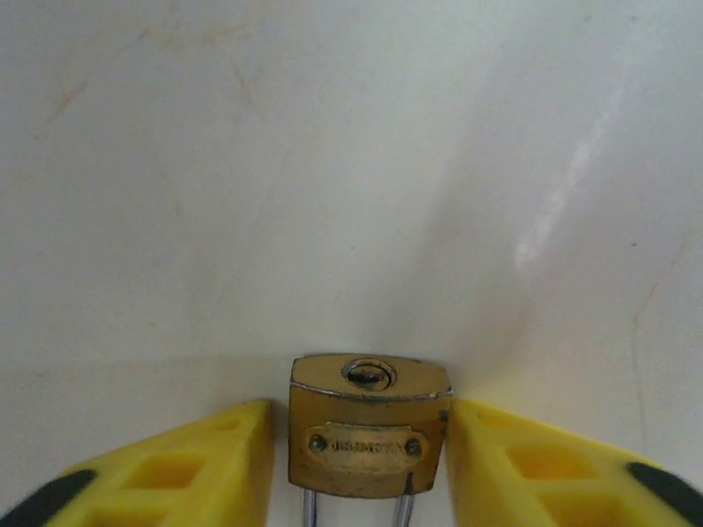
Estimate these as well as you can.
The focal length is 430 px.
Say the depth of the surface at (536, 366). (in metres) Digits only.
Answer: 0.087
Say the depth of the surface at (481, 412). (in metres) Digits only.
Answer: 0.083
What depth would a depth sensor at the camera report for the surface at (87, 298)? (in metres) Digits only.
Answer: 0.081
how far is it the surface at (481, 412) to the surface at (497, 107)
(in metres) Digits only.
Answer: 0.056
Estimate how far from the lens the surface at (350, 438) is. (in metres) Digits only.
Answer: 0.079
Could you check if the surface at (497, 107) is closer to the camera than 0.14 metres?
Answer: yes
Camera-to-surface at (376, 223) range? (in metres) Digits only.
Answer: 0.075
